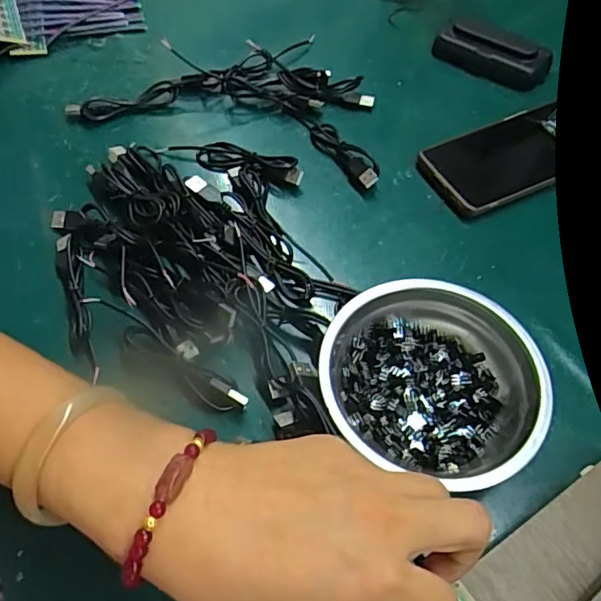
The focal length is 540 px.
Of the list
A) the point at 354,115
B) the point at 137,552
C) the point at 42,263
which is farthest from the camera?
the point at 354,115

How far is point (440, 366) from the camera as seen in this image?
34.8 cm

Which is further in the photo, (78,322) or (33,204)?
(33,204)

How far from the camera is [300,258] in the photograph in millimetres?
388

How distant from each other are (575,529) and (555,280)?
18.4cm

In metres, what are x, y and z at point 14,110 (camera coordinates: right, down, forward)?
(-0.257, -0.170, 0.487)

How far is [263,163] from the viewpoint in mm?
438

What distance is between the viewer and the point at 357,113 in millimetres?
486

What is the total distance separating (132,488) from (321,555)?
0.234ft

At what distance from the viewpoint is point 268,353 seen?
1.113 feet

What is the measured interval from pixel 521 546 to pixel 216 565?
16.1 centimetres

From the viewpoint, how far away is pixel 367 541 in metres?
0.198

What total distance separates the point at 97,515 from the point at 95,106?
1.259ft

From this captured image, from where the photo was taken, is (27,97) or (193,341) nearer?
(193,341)

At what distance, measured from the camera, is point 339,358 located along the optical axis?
0.333 m

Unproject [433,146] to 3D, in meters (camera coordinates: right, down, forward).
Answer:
(0.111, -0.128, 0.453)

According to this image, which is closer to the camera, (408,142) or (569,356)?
(569,356)

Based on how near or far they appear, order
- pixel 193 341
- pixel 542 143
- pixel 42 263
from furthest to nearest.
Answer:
pixel 542 143 → pixel 42 263 → pixel 193 341

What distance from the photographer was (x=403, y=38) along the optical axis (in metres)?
0.539

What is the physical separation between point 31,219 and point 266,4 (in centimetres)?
106.5

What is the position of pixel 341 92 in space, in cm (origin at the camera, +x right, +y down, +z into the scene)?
(3.7, -18.6, 48.6)

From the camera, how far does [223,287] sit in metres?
0.361

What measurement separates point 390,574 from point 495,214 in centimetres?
30.4
